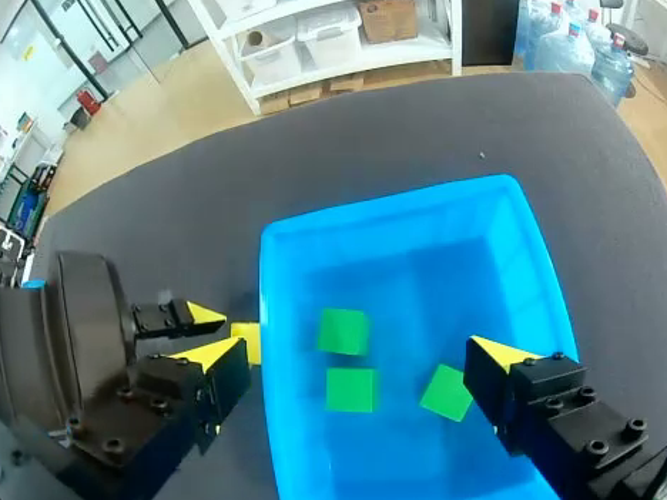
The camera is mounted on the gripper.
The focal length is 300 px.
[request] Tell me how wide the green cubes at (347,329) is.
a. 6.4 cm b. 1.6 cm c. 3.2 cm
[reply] c. 3.2 cm
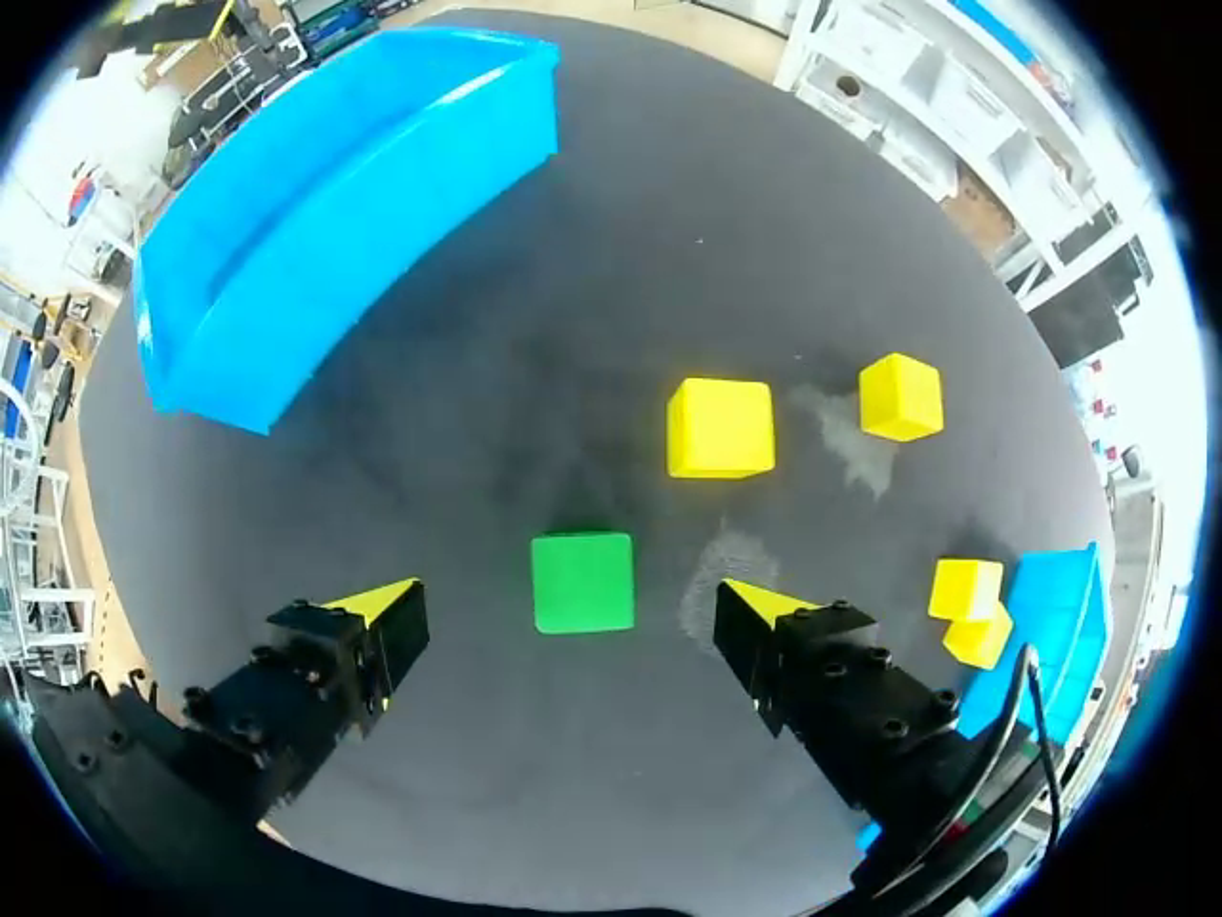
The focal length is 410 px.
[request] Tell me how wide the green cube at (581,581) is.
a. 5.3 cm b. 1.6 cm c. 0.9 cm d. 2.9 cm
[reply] d. 2.9 cm
